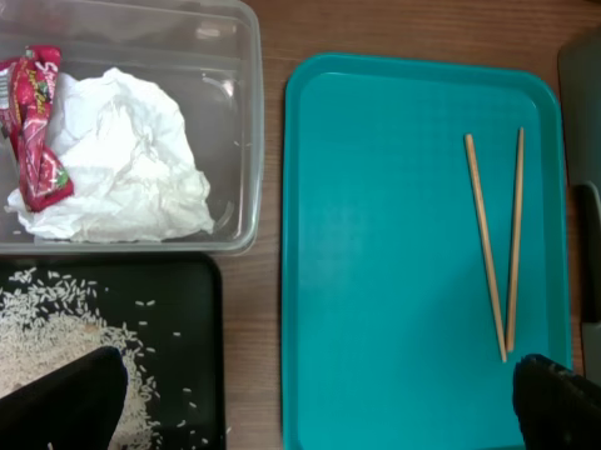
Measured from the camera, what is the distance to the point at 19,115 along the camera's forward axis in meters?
0.324

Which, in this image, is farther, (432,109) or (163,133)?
(432,109)

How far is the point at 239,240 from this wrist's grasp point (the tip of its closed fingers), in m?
0.263

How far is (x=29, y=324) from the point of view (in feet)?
1.168

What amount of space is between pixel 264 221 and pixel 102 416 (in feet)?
1.018

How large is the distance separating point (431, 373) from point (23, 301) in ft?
1.249

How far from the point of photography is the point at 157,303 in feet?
1.222

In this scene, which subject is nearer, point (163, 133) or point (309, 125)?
point (163, 133)

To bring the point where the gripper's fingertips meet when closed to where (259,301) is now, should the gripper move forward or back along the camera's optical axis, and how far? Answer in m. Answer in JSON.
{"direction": "forward", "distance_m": 0.293}

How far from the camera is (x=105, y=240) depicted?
13.44 inches

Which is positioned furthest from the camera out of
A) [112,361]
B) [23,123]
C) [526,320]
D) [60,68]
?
[526,320]

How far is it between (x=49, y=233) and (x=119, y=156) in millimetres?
82

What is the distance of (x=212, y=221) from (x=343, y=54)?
211mm

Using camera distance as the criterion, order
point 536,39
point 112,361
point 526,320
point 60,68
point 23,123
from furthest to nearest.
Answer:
1. point 536,39
2. point 526,320
3. point 60,68
4. point 23,123
5. point 112,361

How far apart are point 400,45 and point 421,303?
0.899 ft

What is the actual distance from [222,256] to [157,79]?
177 millimetres

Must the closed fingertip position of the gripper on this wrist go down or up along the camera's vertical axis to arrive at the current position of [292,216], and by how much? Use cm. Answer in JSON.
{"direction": "up", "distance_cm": 4.2}

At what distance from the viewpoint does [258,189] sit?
1.039 ft

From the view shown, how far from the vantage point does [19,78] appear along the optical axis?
329 mm

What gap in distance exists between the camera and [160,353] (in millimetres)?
369

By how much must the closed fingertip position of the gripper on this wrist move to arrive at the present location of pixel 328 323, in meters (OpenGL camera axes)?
(0.023, -0.061, -0.298)

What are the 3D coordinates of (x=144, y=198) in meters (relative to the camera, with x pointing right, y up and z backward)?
(-0.132, 0.023, -0.352)

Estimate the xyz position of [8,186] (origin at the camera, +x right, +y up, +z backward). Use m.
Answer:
(-0.253, 0.033, -0.363)

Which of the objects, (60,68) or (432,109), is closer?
(60,68)

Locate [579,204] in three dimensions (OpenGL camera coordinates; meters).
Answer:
(0.316, 0.023, -0.442)

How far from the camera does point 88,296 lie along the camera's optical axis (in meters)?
0.365

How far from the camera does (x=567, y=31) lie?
46.4 cm
